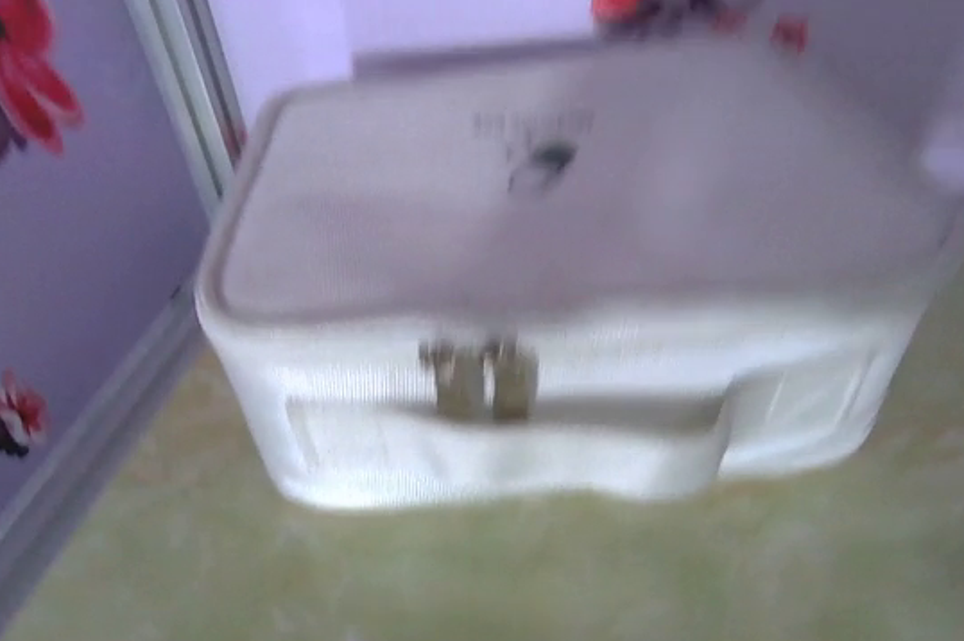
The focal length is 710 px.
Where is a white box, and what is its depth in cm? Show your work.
Pixel: (576, 301)
Edges: (197, 309), (962, 241)
Size in the image = sqrt((962 - 197)**2 + (309 - 241)**2) = 768 px
Physical size ~ 23.8 cm
Depth = focal length * physical size / size in the image = 710 * 23.8 / 768 = 22.0 cm
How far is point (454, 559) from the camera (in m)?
0.256
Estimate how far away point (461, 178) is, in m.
0.272
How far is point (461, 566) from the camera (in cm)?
25.3
